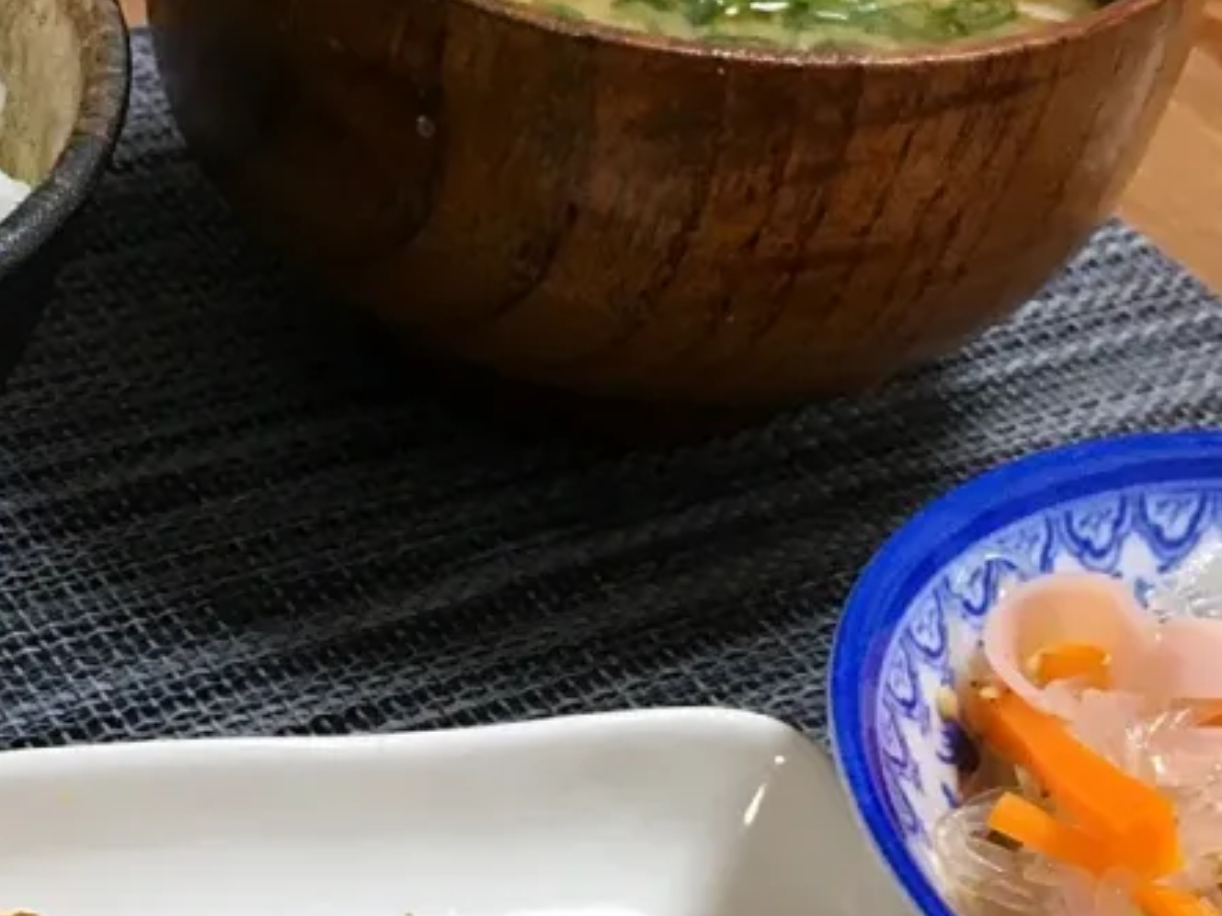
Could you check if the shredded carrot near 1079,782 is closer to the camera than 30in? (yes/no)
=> Yes.
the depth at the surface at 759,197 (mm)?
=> 367
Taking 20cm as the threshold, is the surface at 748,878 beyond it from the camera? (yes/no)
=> Yes.
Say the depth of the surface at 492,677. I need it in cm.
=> 39.7
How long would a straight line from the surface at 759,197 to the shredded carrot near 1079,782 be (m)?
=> 0.065
